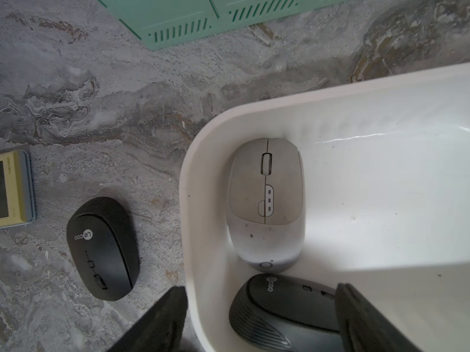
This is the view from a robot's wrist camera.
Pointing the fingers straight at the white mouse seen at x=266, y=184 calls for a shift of 0.4 centimetres to the right and 1.9 centimetres up.
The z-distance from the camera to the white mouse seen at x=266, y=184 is 14.8 centimetres.
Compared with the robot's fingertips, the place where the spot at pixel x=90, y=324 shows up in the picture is lower.
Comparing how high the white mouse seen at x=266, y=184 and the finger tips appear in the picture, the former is higher.
